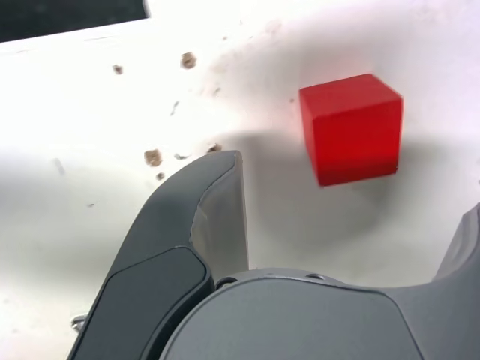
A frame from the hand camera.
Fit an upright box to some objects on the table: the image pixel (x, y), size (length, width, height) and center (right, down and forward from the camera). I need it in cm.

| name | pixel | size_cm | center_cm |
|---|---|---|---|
| red cube | [352, 125] | [4.2, 4.1, 3.8] | [5.4, -2.7, 15.3] |

